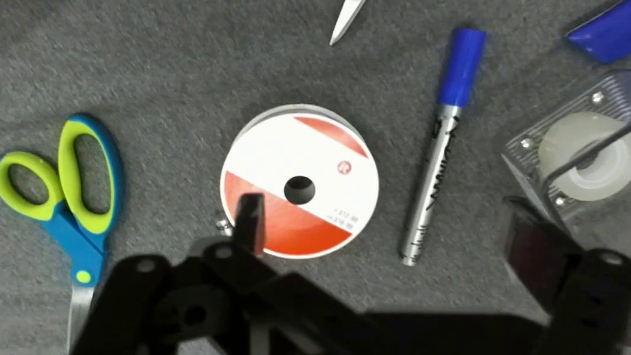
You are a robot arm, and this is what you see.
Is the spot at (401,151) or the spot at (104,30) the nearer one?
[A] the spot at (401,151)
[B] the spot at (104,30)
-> B
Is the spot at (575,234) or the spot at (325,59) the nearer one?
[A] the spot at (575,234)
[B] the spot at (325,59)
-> B
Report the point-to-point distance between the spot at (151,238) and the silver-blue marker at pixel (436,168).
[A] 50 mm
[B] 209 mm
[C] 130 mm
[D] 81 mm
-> B
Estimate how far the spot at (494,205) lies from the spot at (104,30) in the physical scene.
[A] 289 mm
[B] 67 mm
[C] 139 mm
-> A
